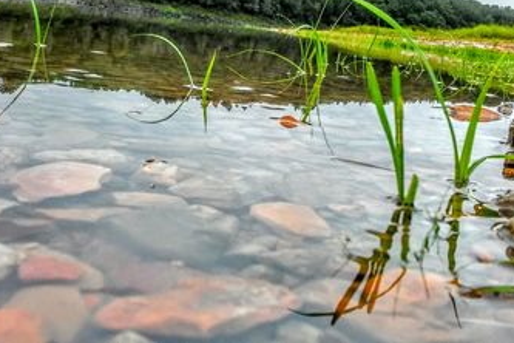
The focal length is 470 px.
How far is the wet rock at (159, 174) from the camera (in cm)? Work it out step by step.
Opposite edges: (134, 172), (176, 179)
Actual size ≈ 5.0 cm
Size in the image = √((176 - 134)² + (179 - 172)²) = 43 px
Distance from the camera = focal length · actual size / size in the image = 470 · 5.0 / 43 = 54.7 cm
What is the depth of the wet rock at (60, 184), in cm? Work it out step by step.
Opposite edges: (14, 187), (110, 171)
Actual size ≈ 10.2 cm
Size in the image = √((110 - 14)² + (187 - 171)²) = 97 px
Distance from the camera = focal length · actual size / size in the image = 470 · 10.2 / 97 = 49.4 cm
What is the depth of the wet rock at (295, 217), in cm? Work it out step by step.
Opposite edges: (249, 209), (330, 228)
Actual size ≈ 8.3 cm
Size in the image = √((330 - 249)² + (228 - 209)²) = 83 px
Distance from the camera = focal length · actual size / size in the image = 470 · 8.3 / 83 = 47.0 cm
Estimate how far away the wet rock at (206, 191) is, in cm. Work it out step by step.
Opposite edges: (169, 187), (242, 203)
Actual size ≈ 8.3 cm
Size in the image = √((242 - 169)² + (203 - 187)²) = 75 px
Distance from the camera = focal length · actual size / size in the image = 470 · 8.3 / 75 = 52.0 cm
